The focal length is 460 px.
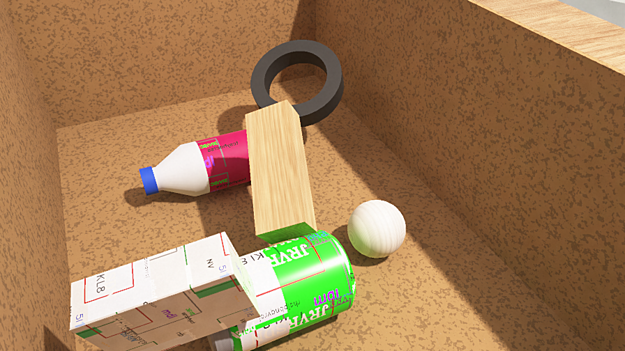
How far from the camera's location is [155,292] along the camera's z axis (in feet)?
0.863

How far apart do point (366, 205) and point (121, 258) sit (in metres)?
0.246

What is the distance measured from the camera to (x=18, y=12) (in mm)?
522

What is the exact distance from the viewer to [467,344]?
386 millimetres

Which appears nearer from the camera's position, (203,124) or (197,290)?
(197,290)

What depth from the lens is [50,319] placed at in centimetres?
32.7

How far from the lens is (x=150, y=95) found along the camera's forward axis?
0.650 m

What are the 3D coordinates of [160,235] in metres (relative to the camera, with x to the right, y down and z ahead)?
(-0.158, 0.063, 0.474)

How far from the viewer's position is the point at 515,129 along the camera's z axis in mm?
396

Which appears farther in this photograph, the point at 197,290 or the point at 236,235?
the point at 236,235

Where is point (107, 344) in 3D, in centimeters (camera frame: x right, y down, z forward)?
(-12.7, 10.5, 28.3)

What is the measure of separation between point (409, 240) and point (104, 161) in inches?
14.99

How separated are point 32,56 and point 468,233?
550mm

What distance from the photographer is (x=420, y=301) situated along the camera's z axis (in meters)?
0.418

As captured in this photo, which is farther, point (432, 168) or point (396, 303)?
point (432, 168)

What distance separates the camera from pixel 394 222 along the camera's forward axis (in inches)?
16.77

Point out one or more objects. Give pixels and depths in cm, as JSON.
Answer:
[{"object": "block", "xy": [279, 174], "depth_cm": 39.6}, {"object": "box", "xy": [164, 298], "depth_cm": 26.2}, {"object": "ball", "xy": [376, 228], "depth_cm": 42.1}]

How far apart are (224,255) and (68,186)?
34.8 centimetres
